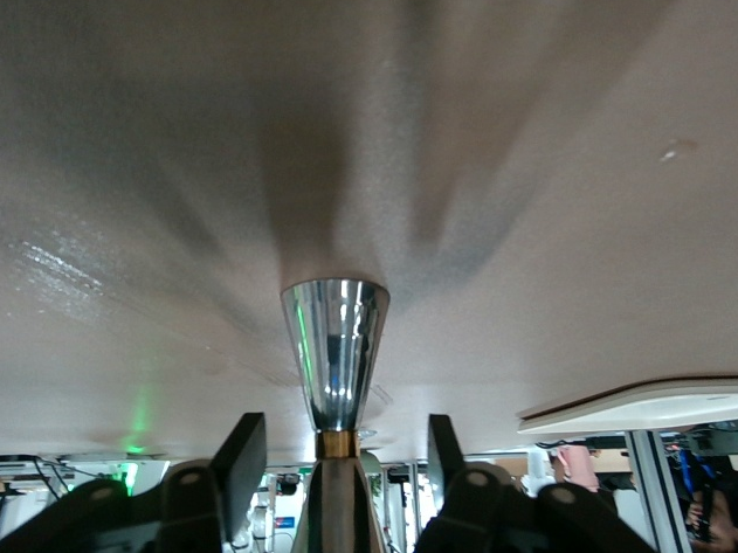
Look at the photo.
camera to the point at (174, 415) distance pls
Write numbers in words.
Four hundred forty-one millimetres.

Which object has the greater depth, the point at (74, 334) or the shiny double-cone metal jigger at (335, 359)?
The point at (74, 334).

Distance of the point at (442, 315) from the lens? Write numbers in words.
One hundred ninety-two millimetres.

